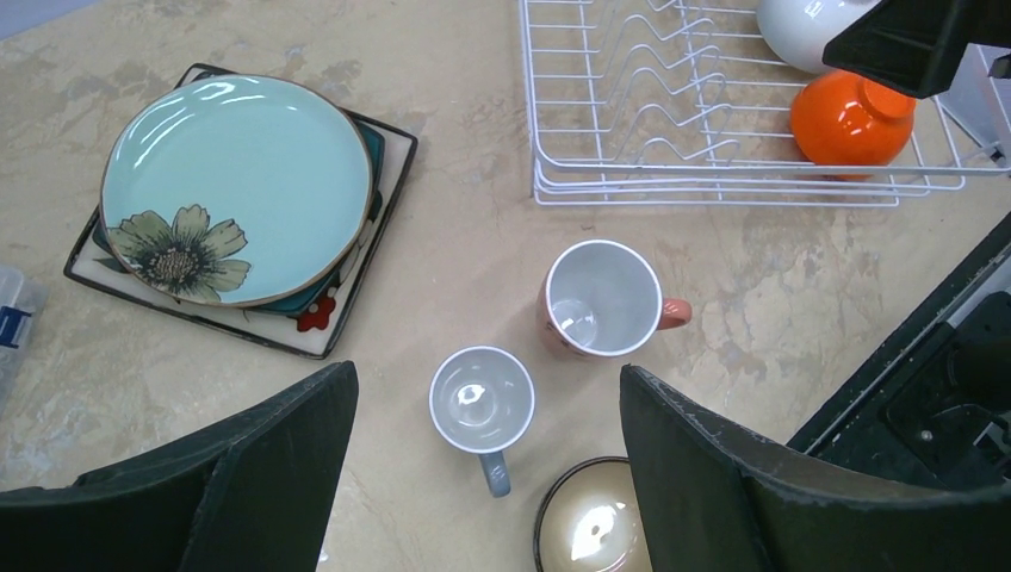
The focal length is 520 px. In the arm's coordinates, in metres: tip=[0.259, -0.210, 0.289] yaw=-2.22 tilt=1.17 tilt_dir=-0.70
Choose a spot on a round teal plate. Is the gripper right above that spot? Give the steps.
Round teal plate: pixel (236, 185)
Spot straight below the gripper: (465, 426)
Offset right in the image ≈ -0.188 m
Offset up in the image ≈ 0.186 m
Image right, in the arm's axes = (cos(yaw), sin(yaw)) = (cos(-2.22), sin(-2.22)) = (-0.605, -0.797)
Image up, in the arm's axes = (-sin(yaw), cos(yaw)) = (0.797, -0.605)
Move = offset right × image right + offset up × image up = -0.188 × (-0.605, -0.797) + 0.186 × (0.797, -0.605) = (0.262, 0.037) m
Goal = tip + move = (0.259, -0.210) + (0.262, 0.037) = (0.521, -0.173) m
Length of the move = √(0.262² + 0.037²) = 0.265 m
Lined up (within 0.02 m)? 0.265 ≥ 0.02, so no
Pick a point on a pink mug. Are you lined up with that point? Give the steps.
Pink mug: pixel (605, 309)
Spot straight below the gripper: (465, 426)
Offset right in the image ≈ 0.113 m
Offset up in the image ≈ 0.097 m
Image right, in the arm's axes = (cos(yaw), sin(yaw)) = (cos(-2.22), sin(-2.22)) = (-0.605, -0.797)
Image up, in the arm's axes = (-sin(yaw), cos(yaw)) = (0.797, -0.605)
Move = offset right × image right + offset up × image up = 0.113 × (-0.605, -0.797) + 0.097 × (0.797, -0.605) = (0.009, -0.149) m
Goal = tip + move = (0.259, -0.210) + (0.009, -0.149) = (0.268, -0.359) m
Length of the move = √(0.009² + (-0.149)²) = 0.149 m
Lined up (within 0.02 m)? 0.149 ≥ 0.02, so no
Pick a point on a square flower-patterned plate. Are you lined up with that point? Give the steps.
Square flower-patterned plate: pixel (303, 334)
Spot straight below the gripper: (465, 426)
Offset right in the image ≈ -0.125 m
Offset up in the image ≈ 0.071 m
Image right, in the arm's axes = (cos(yaw), sin(yaw)) = (cos(-2.22), sin(-2.22)) = (-0.605, -0.797)
Image up, in the arm's axes = (-sin(yaw), cos(yaw)) = (0.797, -0.605)
Move = offset right × image right + offset up × image up = -0.125 × (-0.605, -0.797) + 0.071 × (0.797, -0.605) = (0.132, 0.057) m
Goal = tip + move = (0.259, -0.210) + (0.132, 0.057) = (0.391, -0.153) m
Length of the move = √(0.132² + 0.057²) = 0.144 m
Lined up (within 0.02 m)? 0.144 ≥ 0.02, so no
